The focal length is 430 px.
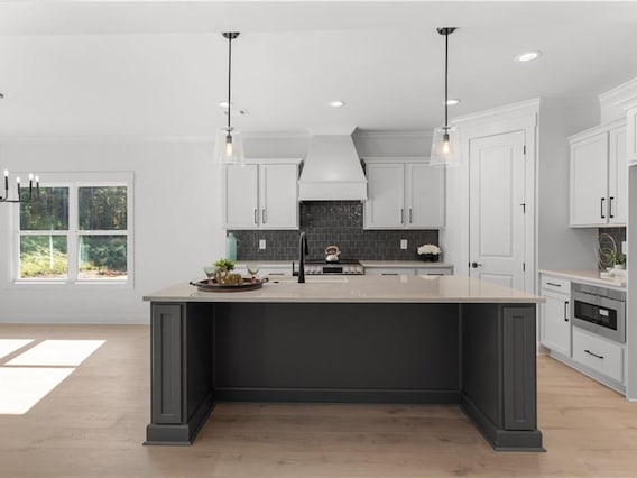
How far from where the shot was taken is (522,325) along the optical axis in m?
2.52

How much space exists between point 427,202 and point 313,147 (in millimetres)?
1627

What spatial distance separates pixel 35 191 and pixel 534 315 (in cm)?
651

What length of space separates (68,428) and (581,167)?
4834 millimetres

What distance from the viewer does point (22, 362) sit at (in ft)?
13.6

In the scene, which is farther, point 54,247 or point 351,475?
point 54,247

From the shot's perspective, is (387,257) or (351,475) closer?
(351,475)

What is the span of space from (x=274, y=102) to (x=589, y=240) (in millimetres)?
3519

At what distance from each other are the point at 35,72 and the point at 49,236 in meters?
3.21

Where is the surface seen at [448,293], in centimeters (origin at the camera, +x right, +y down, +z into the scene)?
(76, 32, 257)

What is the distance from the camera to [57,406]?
10.2 ft

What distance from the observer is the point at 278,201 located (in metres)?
5.56

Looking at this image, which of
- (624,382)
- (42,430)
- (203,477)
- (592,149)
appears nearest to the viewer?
(203,477)

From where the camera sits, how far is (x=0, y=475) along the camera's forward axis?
2231 mm

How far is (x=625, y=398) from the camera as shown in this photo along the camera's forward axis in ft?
11.1

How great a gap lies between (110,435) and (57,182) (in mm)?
4572

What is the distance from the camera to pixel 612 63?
3.60 m

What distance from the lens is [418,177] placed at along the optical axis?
5.59 metres

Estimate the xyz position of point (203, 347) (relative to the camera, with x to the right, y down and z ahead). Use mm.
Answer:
(-788, 741, 2938)

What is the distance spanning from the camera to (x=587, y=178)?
4.20 meters

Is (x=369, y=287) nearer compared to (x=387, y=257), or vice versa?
(x=369, y=287)

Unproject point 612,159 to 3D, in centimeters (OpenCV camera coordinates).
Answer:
(257, -69, 387)

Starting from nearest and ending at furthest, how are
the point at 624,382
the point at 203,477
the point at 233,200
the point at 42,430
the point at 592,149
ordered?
1. the point at 203,477
2. the point at 42,430
3. the point at 624,382
4. the point at 592,149
5. the point at 233,200
